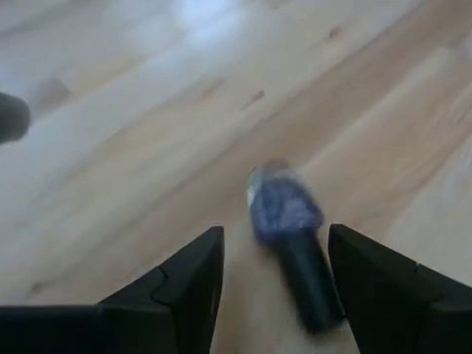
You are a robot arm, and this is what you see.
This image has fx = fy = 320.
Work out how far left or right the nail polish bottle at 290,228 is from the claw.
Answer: 0.5 cm right.
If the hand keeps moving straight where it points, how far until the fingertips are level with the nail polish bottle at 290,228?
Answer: 1.4 cm.
